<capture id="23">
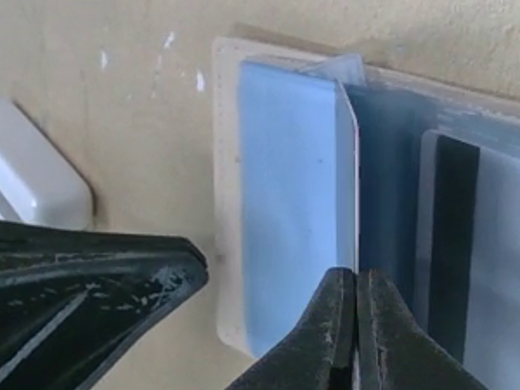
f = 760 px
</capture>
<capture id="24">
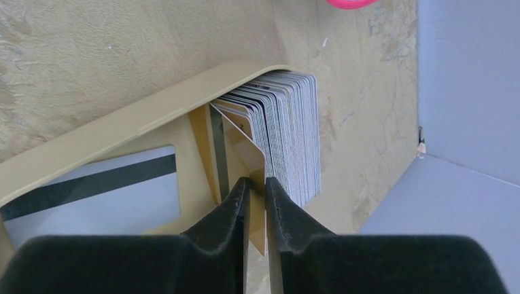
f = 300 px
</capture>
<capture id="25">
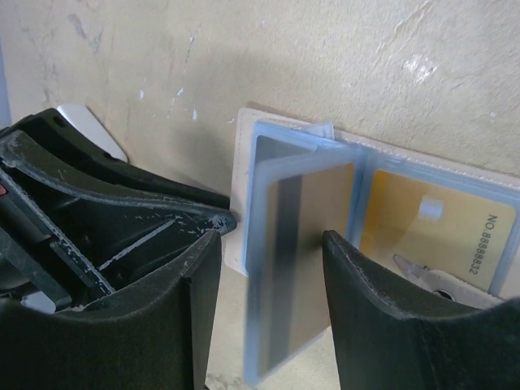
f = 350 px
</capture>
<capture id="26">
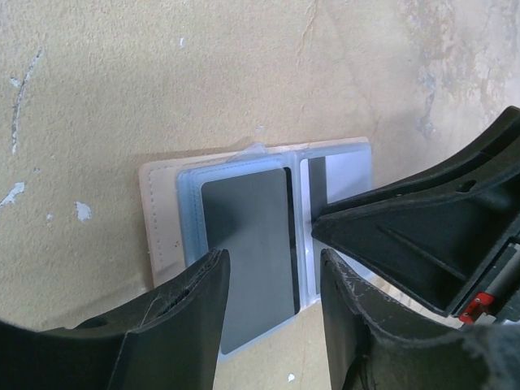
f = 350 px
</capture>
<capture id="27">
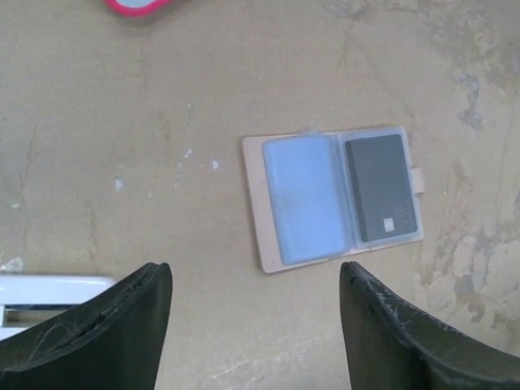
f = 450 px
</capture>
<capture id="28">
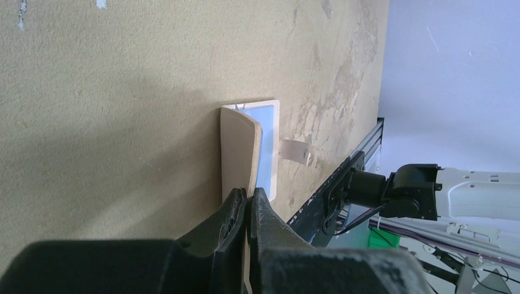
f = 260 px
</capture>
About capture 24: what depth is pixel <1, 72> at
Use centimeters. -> about 12.1 centimeters
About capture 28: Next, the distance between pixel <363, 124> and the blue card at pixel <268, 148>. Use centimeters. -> about 36.8 centimeters
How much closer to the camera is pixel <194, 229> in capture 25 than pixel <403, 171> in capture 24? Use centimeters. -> 25.1 centimeters
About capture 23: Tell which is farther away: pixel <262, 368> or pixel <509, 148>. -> pixel <509, 148>
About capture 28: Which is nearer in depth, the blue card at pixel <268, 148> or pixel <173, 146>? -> pixel <173, 146>
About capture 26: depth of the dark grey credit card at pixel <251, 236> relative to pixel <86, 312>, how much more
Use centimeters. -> about 3.3 centimeters
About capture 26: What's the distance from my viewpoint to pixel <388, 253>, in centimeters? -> about 17.4 centimeters
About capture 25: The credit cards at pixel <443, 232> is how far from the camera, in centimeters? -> about 14.1 centimeters
